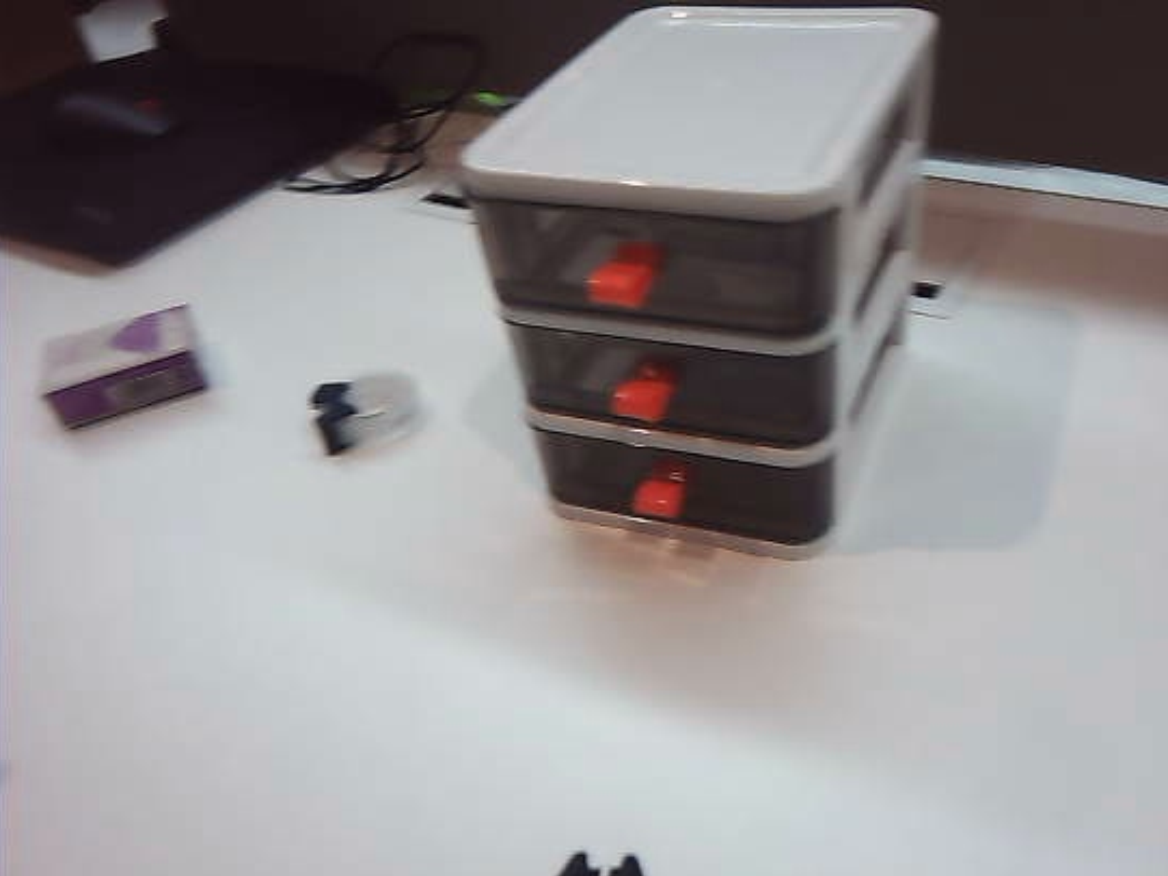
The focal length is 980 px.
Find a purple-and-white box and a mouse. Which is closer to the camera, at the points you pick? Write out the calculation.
Purple-and-white box: pixel (117, 367), depth ~ 50.6 cm
Mouse: pixel (89, 117), depth ~ 75.3 cm
Depths: 50.6 < 75.3
Closer to the camera: purple-and-white box
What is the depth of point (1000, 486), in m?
0.416
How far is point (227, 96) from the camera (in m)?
0.818
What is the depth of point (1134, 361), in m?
0.470
